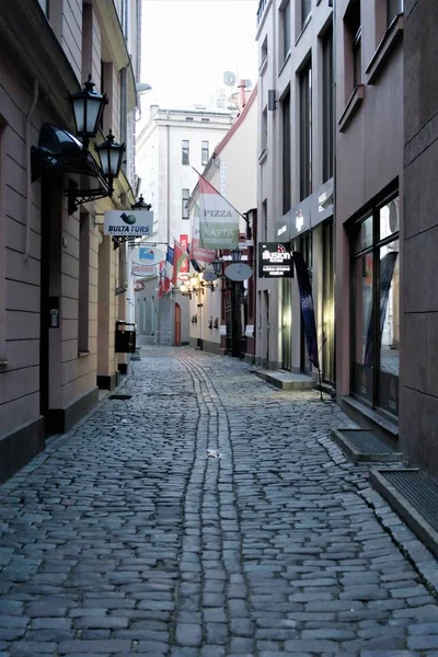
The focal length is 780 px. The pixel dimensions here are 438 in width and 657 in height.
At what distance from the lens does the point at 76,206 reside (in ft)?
36.1

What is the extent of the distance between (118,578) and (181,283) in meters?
41.3

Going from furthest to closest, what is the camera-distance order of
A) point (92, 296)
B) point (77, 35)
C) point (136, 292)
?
point (136, 292), point (92, 296), point (77, 35)

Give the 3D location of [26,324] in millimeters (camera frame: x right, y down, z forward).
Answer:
(-2001, -40, 8164)

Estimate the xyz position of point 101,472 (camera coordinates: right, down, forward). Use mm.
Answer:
(-1179, 1442, 7852)

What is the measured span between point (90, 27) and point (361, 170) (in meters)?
5.70

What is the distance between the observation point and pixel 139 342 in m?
56.5

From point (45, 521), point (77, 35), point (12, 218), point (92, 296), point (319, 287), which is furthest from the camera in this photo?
point (319, 287)

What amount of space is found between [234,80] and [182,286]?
18300 millimetres

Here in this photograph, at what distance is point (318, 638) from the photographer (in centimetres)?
380

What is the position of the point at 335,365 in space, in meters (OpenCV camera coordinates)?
(2.06, 0.65, 13.87)

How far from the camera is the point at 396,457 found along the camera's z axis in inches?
309

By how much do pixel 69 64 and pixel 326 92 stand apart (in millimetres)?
7853

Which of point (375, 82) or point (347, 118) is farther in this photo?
point (347, 118)

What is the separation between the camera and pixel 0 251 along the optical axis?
728cm

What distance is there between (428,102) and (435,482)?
3.25m

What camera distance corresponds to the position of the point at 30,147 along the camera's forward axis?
27.1 ft

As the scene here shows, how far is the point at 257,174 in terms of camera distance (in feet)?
84.2

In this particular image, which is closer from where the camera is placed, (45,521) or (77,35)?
(45,521)

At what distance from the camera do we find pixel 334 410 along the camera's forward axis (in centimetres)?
1265

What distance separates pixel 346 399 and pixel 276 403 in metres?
2.30

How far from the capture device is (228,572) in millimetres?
4852

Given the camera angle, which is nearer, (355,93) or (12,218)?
(12,218)
